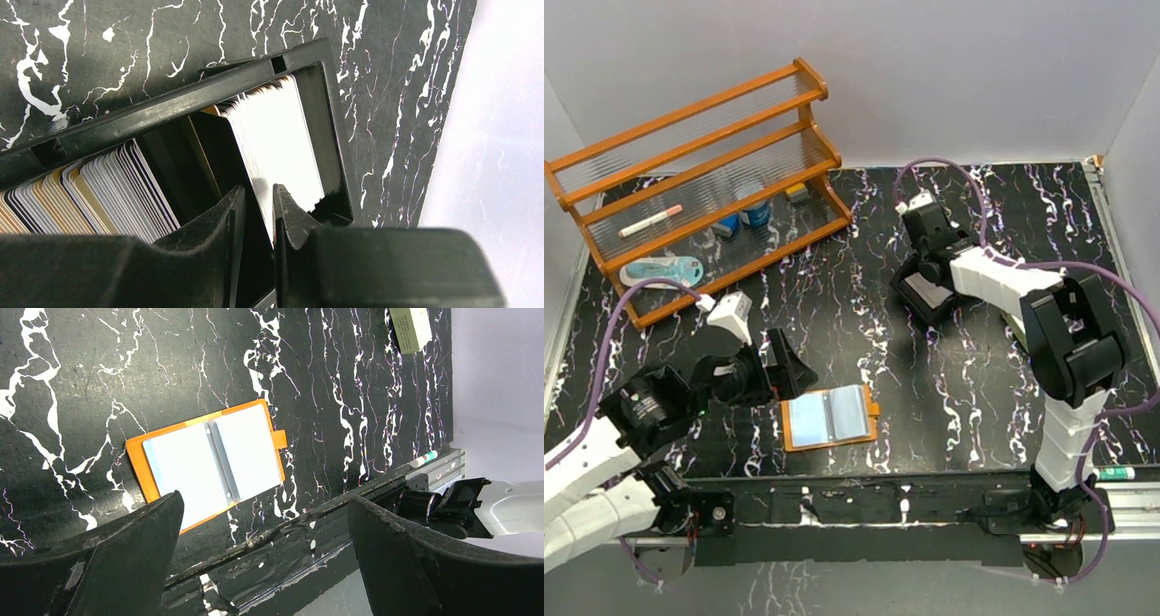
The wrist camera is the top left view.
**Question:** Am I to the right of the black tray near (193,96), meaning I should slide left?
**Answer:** Yes

